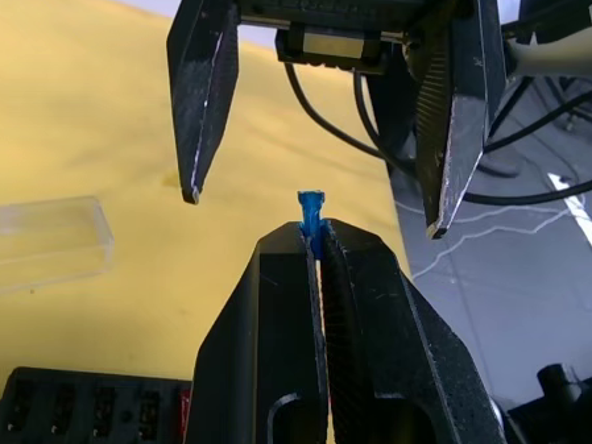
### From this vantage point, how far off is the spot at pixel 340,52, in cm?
16.3 centimetres.

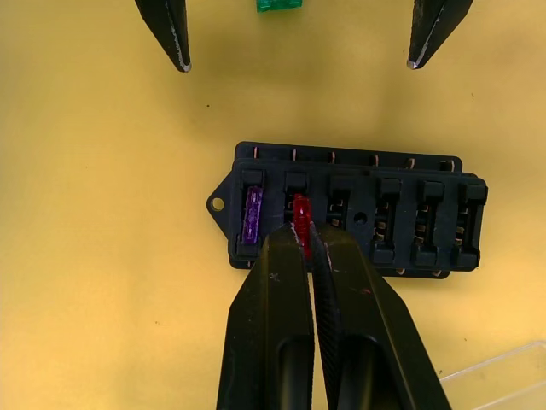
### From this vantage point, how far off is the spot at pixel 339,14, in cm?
13.1 centimetres.

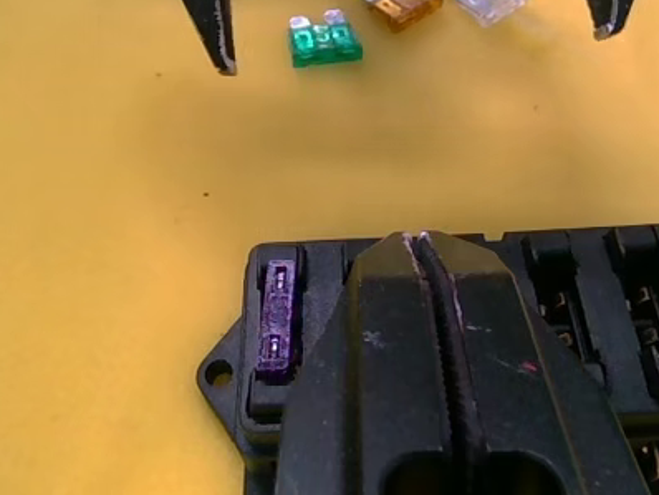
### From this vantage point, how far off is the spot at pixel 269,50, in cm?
16.4 centimetres.

